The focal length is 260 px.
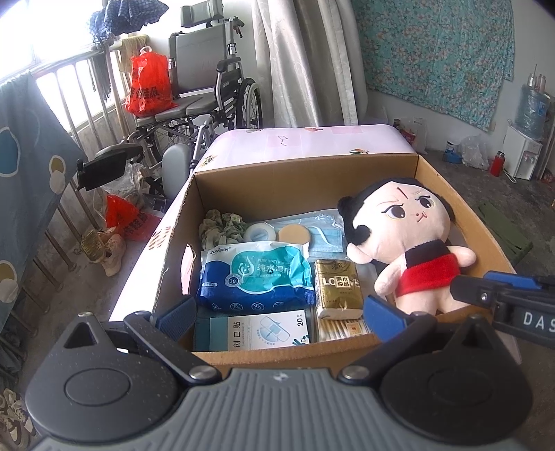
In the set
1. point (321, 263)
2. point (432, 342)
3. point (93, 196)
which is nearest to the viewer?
point (432, 342)

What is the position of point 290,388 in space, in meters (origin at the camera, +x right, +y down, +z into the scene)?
(0.003, 0.036, 0.052)

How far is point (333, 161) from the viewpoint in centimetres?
37.9

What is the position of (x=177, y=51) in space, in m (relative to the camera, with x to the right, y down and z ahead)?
(-0.786, -1.398, 1.519)

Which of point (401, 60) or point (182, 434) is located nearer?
point (182, 434)

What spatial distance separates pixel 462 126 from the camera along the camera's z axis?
1353 mm

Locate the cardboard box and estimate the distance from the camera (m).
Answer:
(305, 173), 0.392 m

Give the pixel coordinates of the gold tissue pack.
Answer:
[338,288]

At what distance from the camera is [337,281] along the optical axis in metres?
0.30

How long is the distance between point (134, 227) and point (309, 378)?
4.519 feet

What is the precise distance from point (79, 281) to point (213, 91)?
4.808 ft

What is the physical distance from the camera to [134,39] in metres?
1.57

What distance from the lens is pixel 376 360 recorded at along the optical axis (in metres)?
0.06

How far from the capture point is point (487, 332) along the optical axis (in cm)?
6.3

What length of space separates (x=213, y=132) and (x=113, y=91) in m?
1.35

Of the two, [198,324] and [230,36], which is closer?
[198,324]

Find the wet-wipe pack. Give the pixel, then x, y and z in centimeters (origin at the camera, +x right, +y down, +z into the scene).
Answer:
(257, 277), at (-2.7, 5.7, 31.7)

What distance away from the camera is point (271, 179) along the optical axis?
0.40 m

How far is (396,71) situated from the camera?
1.33m

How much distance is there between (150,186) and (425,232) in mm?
1427
